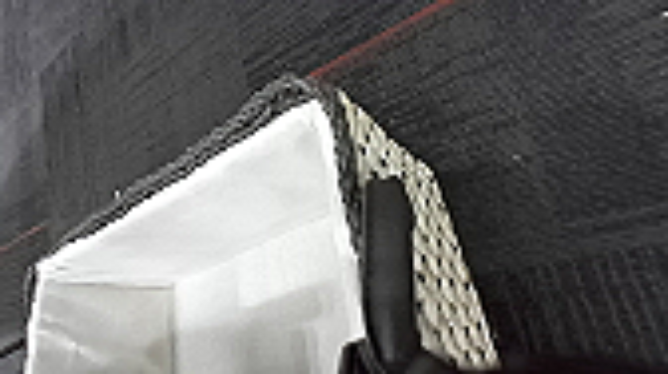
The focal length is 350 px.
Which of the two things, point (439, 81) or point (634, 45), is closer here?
point (634, 45)

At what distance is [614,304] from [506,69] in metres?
0.20

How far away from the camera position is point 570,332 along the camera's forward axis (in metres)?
0.26

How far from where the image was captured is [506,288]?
0.926ft

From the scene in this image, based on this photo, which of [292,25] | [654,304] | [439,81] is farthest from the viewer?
[292,25]

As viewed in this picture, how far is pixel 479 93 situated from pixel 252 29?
304mm

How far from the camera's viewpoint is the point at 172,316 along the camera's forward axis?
437mm

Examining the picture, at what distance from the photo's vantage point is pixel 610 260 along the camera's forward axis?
0.812 ft

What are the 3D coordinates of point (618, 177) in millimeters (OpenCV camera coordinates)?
(211, -9, 248)

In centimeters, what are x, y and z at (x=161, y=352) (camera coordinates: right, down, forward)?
(-19.6, 19.5, 41.6)

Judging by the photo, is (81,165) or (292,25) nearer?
(292,25)

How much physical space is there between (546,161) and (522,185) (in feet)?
0.08

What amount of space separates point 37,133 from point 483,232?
0.99m

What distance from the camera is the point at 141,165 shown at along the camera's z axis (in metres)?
0.57

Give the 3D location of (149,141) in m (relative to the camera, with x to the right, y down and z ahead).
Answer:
(-0.287, -0.080, 0.567)

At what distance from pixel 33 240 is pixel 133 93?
479 mm

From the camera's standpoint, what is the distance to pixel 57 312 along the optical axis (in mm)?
360

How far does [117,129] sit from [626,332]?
0.73 metres

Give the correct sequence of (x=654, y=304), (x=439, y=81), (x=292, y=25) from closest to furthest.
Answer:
1. (x=654, y=304)
2. (x=439, y=81)
3. (x=292, y=25)

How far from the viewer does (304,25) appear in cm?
40.9

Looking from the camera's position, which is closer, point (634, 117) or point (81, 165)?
point (634, 117)

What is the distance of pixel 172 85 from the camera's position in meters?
0.54

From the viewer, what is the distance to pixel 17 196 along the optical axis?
2.825 feet
